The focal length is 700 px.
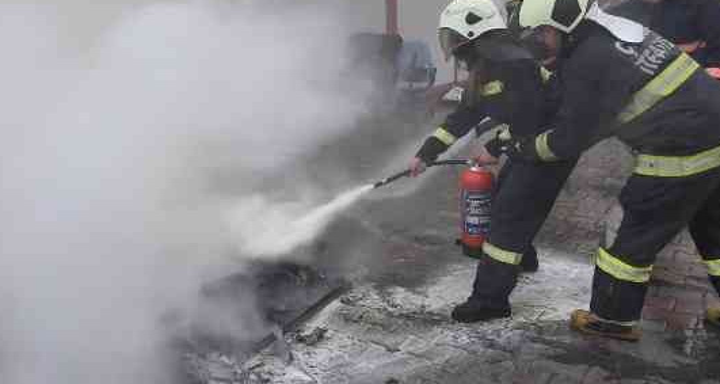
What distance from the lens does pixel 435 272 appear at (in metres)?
4.26

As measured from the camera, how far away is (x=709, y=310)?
358 centimetres

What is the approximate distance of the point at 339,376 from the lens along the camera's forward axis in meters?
3.06

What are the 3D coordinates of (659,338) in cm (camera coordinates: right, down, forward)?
(144, 70, 342)

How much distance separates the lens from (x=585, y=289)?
158 inches

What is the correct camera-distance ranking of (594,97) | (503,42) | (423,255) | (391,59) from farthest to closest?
(391,59), (423,255), (503,42), (594,97)

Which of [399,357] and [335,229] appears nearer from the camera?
[399,357]

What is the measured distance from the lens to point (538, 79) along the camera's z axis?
347 centimetres

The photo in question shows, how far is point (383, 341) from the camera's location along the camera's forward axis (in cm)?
338

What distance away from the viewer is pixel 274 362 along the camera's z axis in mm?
3128

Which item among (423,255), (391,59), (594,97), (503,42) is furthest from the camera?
(391,59)

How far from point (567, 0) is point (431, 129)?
5412 mm

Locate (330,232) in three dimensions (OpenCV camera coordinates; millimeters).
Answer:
(-209, 284, 4884)

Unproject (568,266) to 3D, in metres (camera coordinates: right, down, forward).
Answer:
(1.28, 0.46, 4.36)

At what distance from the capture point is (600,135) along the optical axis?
3.15 metres

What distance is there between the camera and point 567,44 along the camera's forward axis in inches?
122

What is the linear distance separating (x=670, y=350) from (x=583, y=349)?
15.5 inches

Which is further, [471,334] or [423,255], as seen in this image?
[423,255]

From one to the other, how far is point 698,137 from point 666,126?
0.14m

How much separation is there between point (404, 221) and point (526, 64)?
2.08 meters

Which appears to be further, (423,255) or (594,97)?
(423,255)

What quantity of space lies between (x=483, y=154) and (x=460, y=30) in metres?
0.82

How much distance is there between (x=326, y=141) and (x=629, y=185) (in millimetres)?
3342
